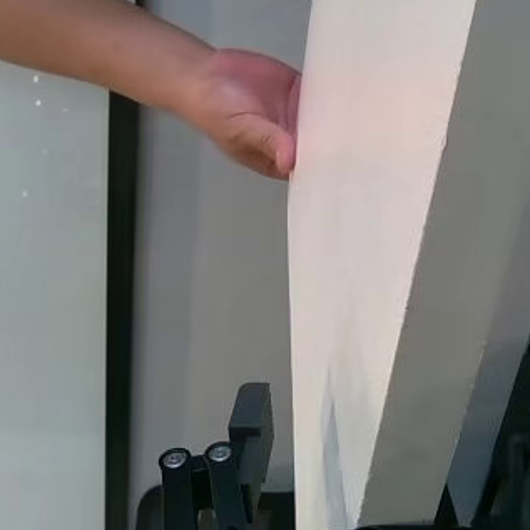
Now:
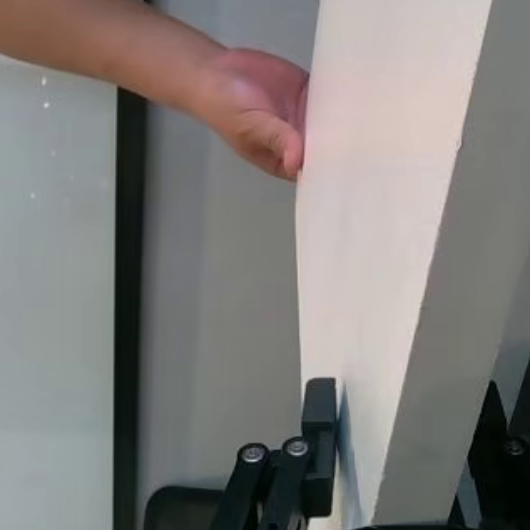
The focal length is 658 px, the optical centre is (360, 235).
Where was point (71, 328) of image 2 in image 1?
[62, 327]
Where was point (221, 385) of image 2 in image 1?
[214, 384]
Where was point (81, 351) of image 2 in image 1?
[72, 351]
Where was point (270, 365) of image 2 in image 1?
[262, 364]
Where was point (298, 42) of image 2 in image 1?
[291, 41]
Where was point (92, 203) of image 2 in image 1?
[84, 201]
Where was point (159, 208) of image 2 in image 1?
[151, 206]
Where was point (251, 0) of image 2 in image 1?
out of view
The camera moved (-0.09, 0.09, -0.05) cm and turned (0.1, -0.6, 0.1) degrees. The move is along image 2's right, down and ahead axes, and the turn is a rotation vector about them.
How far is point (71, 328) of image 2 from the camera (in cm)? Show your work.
Same point in image 1: (62, 327)
Lens distortion: small
Corrected for the turn = (62, 327) rotated by (-0.1, 0.6, -0.1) degrees = (70, 328)
Disparity in x = 70 - 71 = -1 px, too small to triangulate
Depth: about 140.9 cm
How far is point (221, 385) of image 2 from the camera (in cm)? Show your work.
Same point in image 1: (214, 384)
Lens distortion: small
Corrected for the turn = (214, 384) rotated by (-0.1, 0.6, -0.1) degrees = (221, 385)
Disparity in x = 221 - 221 = 0 px, too small to triangulate
Depth: about 154.6 cm
